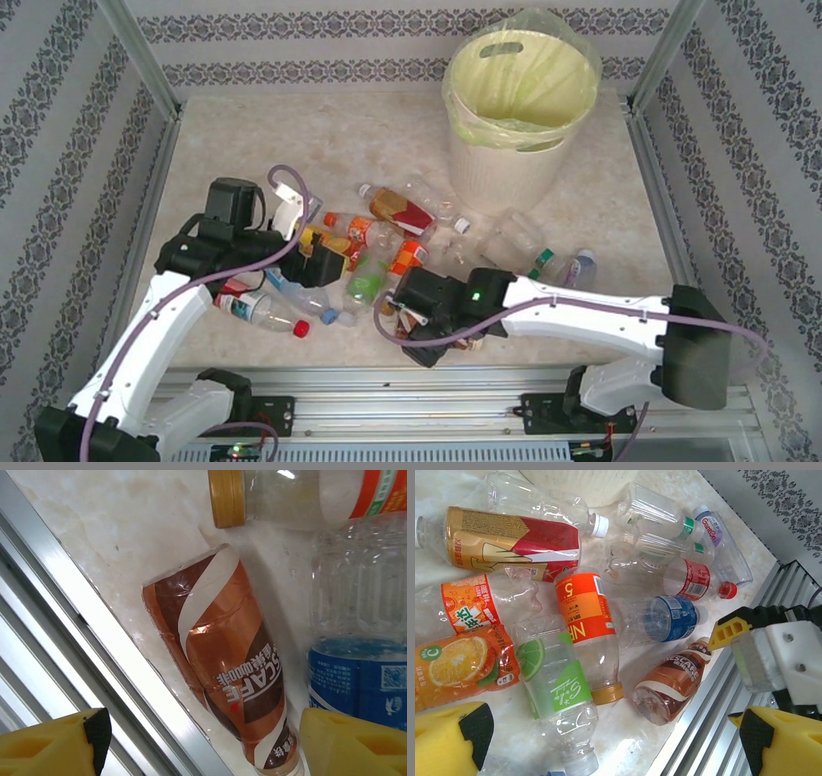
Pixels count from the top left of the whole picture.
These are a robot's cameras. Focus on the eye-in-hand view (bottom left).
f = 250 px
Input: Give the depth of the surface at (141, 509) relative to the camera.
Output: about 17 cm
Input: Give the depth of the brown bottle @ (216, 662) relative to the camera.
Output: about 12 cm
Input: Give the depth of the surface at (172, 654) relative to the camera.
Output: about 13 cm
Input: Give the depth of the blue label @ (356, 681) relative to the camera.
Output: about 13 cm
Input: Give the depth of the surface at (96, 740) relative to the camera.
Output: about 8 cm
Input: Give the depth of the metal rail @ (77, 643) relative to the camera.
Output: about 18 cm
